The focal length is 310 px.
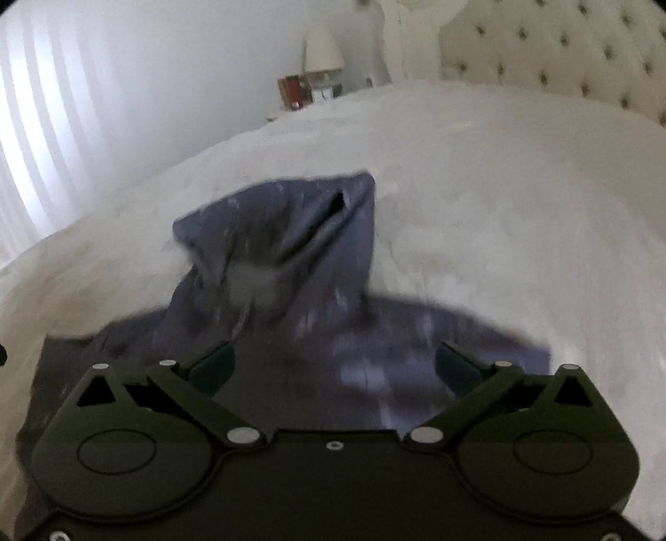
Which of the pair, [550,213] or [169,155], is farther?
[169,155]

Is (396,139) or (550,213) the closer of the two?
(550,213)

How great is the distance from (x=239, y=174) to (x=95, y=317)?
353mm

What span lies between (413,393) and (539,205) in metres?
0.31

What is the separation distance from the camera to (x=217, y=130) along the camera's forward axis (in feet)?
4.09

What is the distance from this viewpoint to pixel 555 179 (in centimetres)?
36.7

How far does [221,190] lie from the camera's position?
48.0 cm

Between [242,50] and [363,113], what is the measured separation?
92.5cm

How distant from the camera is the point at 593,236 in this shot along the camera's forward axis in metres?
0.27

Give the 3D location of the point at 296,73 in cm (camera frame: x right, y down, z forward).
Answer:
(-20.9, -104.9, 133.0)

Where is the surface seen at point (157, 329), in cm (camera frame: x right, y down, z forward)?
(-17.0, 4.7, 25.8)

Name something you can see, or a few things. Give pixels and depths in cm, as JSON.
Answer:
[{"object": "dusky blue-grey hooded sweatshirt", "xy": [291, 266], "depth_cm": 27.1}, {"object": "white quilted bed", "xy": [500, 187], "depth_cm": 37.3}]

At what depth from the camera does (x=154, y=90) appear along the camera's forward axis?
37.98 inches

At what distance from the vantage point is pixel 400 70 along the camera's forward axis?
1.04 meters

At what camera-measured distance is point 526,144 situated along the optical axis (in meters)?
0.46

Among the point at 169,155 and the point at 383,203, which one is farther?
the point at 169,155

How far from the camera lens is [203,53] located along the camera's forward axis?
101.2cm

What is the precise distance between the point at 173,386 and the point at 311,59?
5.129ft
